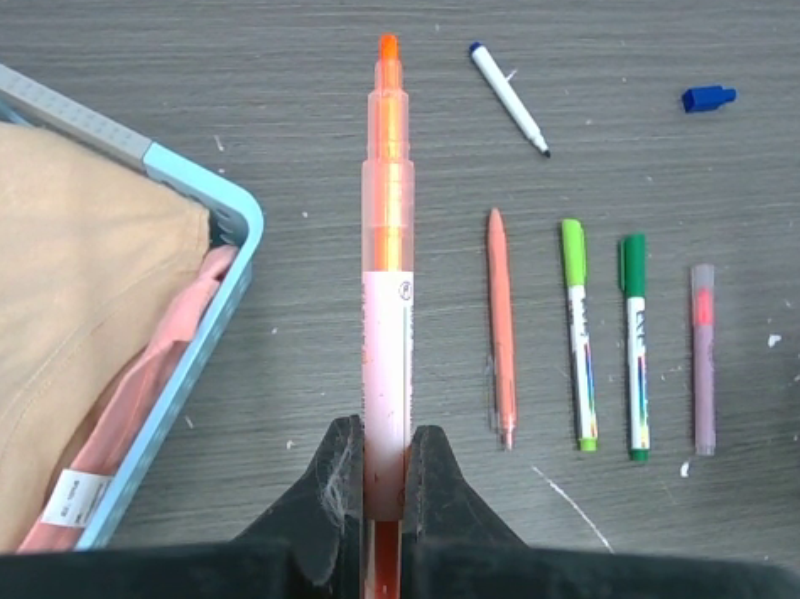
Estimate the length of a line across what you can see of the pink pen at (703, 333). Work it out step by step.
True size ~ 11.9 cm
Endpoints: (703, 264), (703, 454)
Size in the image = 454 - 264 = 190 px
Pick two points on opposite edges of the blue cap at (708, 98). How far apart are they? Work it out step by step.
True size ~ 3.6 cm
Endpoints: (682, 101), (736, 95)
Size in the image = sqrt((736 - 682)**2 + (101 - 95)**2) = 54 px
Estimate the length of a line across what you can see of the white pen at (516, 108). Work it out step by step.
True size ~ 8.8 cm
Endpoints: (472, 44), (549, 156)
Size in the image = sqrt((549 - 472)**2 + (156 - 44)**2) = 136 px
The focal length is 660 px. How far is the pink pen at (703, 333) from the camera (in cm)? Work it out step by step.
Distance = focal length * true size / size in the image = 660 * 11.9 / 190 = 41.3 cm
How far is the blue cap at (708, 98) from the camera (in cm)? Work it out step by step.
Distance = focal length * true size / size in the image = 660 * 3.6 / 54 = 44.0 cm
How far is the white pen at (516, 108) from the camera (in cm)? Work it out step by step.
Distance = focal length * true size / size in the image = 660 * 8.8 / 136 = 42.7 cm
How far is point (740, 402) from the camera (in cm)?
41.2
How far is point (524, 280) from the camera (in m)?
0.406
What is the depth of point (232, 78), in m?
0.402
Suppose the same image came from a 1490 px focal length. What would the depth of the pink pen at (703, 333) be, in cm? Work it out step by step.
Distance = focal length * true size / size in the image = 1490 * 11.9 / 190 = 93.3 cm
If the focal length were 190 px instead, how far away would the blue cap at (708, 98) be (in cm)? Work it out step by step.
Distance = focal length * true size / size in the image = 190 * 3.6 / 54 = 12.7 cm
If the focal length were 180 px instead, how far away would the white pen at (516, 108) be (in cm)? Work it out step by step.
Distance = focal length * true size / size in the image = 180 * 8.8 / 136 = 11.6 cm
